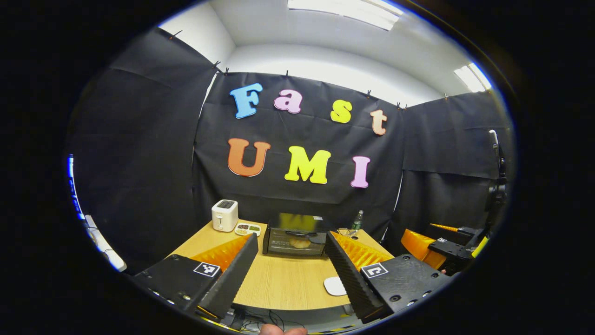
In terms of distance to the camera, between the point at [281, 59] and the counter at [283, 279] the larger belongs to the point at [281, 59].
Of the point at [309, 213] and the point at [282, 279], the lower depth value goes to the point at [282, 279].
The depth of the point at [324, 113] is 1097 millimeters.
By my estimate, the point at [358, 205] is 1128 millimeters from the camera.
A straight line from the counter at [283, 279] to the point at [282, 279] would be 4 millimeters long.
Looking through the camera, the point at [281, 184] is about 1058 millimeters away.
Looking through the camera, the point at [338, 163] is about 1129 millimeters away.
